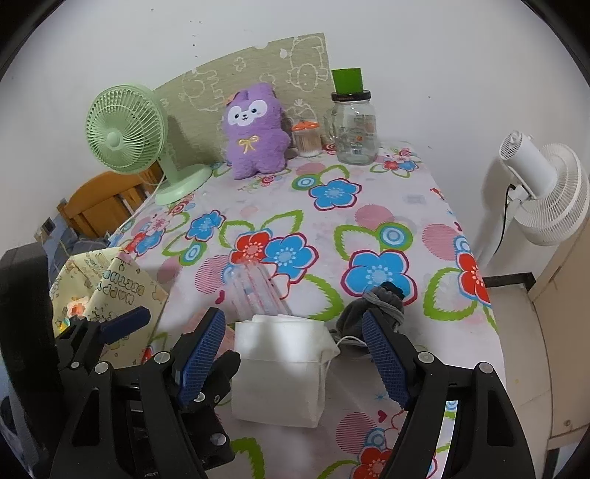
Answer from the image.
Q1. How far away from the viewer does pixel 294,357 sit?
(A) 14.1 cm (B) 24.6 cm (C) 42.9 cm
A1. A

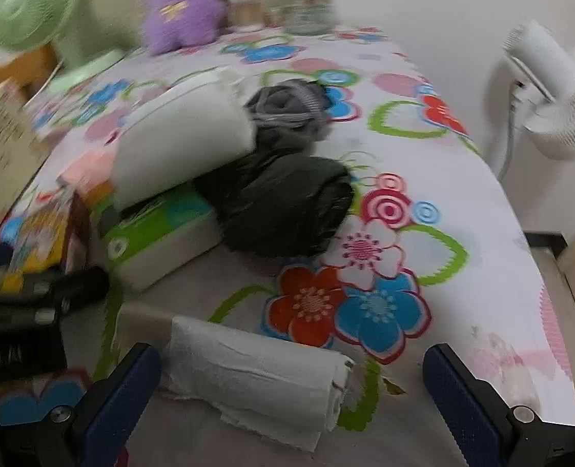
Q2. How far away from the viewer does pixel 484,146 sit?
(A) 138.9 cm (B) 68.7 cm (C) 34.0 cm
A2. B

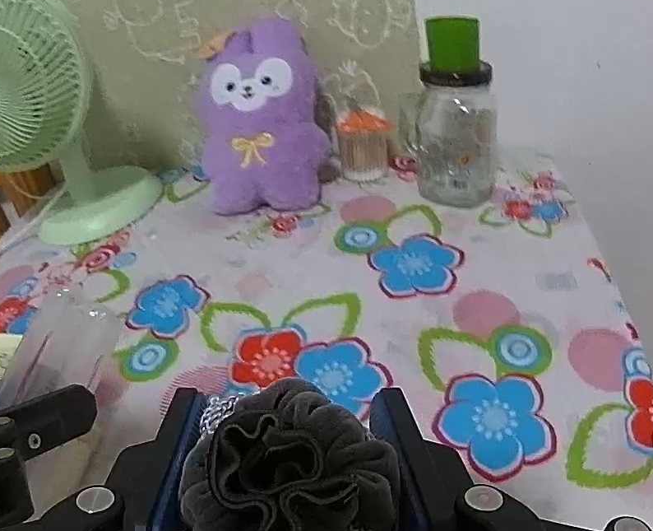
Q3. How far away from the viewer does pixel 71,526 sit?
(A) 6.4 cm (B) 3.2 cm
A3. A

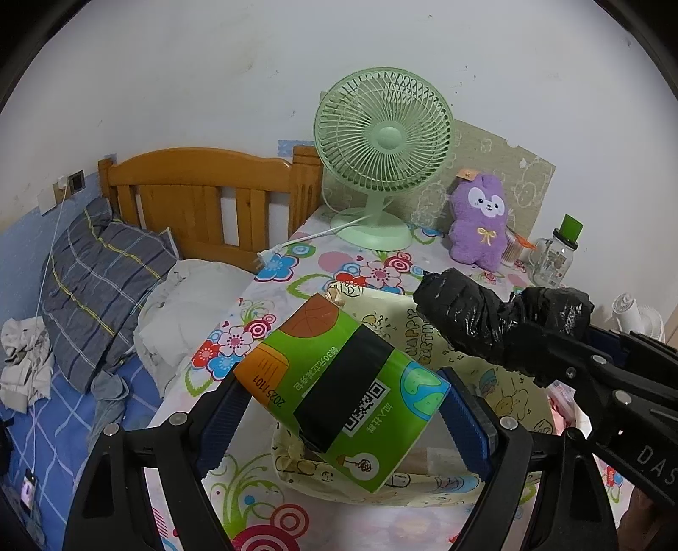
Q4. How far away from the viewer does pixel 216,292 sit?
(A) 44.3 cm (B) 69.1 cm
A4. A

